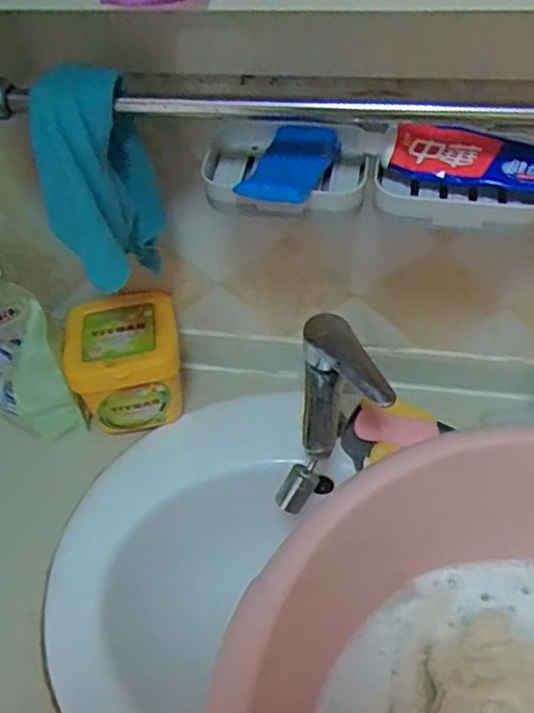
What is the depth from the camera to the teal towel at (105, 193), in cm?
54.0
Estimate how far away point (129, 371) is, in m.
0.70
